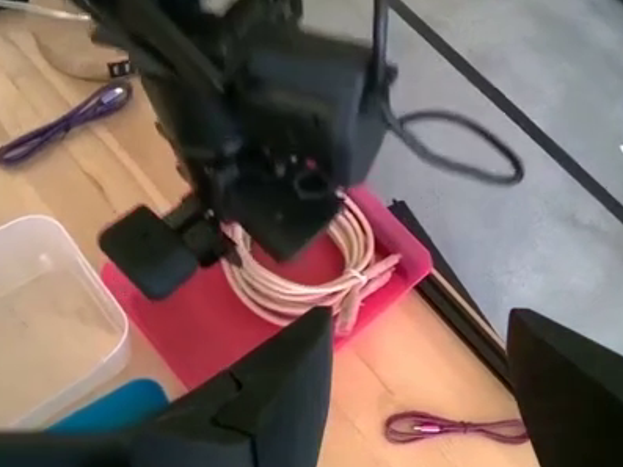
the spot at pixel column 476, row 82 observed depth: 1928 mm
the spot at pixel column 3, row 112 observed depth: 583 mm
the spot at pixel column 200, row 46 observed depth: 236 mm
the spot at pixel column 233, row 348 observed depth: 501 mm
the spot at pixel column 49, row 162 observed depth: 565 mm
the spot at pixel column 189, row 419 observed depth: 63 mm
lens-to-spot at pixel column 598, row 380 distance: 67 mm
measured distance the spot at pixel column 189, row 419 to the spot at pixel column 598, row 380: 55 mm
